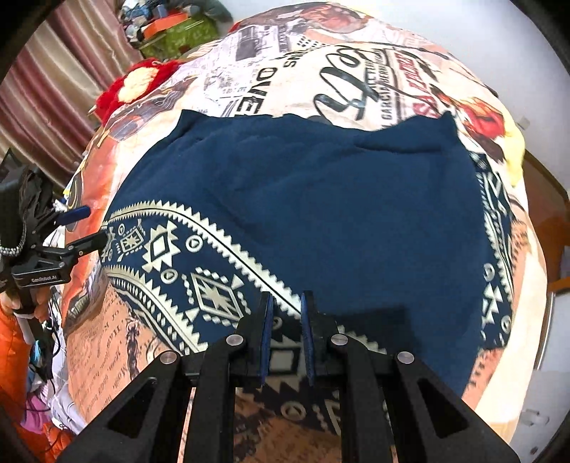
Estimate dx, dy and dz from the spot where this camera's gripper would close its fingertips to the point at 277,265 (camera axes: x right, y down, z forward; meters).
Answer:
(-0.007, -0.021, 0.002)

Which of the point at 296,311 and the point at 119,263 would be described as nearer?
the point at 296,311

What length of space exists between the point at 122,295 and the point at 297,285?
0.473 feet

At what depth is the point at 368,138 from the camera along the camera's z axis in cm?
17.5

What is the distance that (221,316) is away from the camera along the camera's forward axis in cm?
11.6

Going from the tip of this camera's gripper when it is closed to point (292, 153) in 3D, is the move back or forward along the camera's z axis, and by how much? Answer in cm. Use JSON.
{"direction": "forward", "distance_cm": 4.3}

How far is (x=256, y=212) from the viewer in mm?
151

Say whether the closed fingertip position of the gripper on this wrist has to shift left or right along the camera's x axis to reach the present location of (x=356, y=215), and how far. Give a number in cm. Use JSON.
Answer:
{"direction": "right", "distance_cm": 4.6}

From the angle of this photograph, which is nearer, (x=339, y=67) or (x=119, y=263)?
(x=119, y=263)

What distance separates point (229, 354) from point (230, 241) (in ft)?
0.279

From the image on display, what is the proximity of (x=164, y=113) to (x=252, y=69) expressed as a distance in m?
0.192

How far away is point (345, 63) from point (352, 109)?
0.087 metres

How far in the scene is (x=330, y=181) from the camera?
0.510 feet

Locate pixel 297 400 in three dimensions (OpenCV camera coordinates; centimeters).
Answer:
(0.5, 8.3, 9.0)

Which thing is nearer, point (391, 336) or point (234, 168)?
point (391, 336)

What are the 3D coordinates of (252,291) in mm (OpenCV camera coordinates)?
(-20, 30, 123)

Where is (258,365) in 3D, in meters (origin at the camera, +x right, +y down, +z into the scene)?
(-0.010, 0.044, 0.067)

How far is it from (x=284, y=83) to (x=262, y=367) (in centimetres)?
33.9

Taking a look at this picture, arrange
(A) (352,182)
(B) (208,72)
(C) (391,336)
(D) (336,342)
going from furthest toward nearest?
1. (B) (208,72)
2. (A) (352,182)
3. (C) (391,336)
4. (D) (336,342)

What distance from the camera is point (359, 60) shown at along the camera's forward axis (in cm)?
22.7

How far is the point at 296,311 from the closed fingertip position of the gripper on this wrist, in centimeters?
1.5

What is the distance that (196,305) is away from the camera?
120mm

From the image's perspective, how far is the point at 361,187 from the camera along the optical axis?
0.497 ft

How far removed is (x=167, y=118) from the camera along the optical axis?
0.333m

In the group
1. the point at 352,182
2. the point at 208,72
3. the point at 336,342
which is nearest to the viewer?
the point at 336,342

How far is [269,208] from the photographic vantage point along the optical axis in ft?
0.494

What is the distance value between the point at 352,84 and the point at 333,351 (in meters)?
0.299
